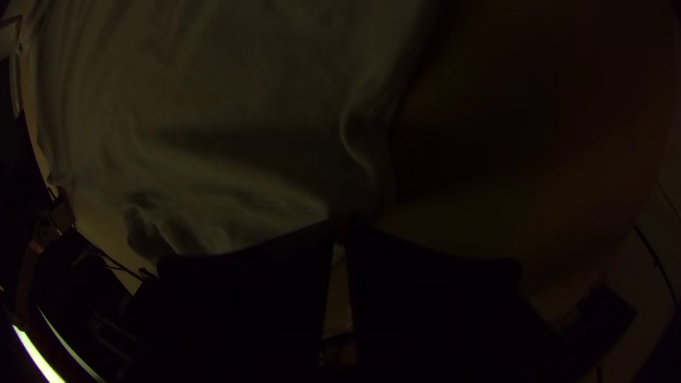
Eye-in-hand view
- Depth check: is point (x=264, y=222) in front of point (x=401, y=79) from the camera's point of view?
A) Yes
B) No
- B
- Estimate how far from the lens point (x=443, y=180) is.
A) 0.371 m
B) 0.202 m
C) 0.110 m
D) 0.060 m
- C
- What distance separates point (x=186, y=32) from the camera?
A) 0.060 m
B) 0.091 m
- B
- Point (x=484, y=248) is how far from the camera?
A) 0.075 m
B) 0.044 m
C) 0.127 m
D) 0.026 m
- C
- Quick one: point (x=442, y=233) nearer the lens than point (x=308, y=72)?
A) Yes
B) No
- B
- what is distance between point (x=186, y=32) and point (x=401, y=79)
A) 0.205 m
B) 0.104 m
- B
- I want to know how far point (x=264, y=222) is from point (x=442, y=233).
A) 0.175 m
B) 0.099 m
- B
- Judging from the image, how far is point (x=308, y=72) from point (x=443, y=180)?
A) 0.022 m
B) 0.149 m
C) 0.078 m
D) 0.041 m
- C
